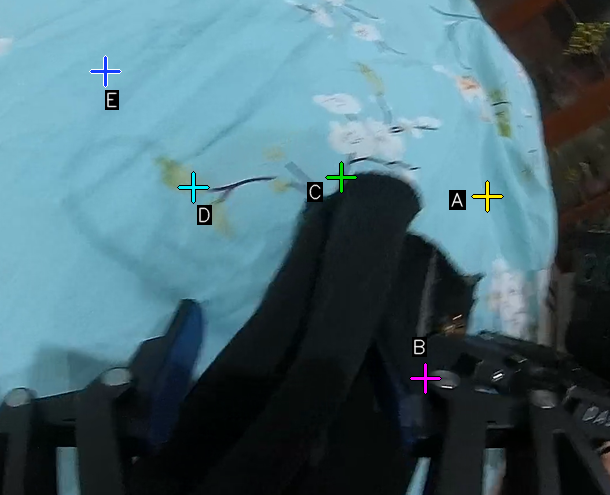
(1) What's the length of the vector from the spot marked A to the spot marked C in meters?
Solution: roughly 0.131 m
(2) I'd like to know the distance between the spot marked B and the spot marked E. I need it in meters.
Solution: roughly 0.148 m
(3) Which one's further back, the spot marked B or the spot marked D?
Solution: the spot marked D
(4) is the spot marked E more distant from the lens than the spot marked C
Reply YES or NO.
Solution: NO
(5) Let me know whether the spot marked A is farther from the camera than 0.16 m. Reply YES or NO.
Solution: YES
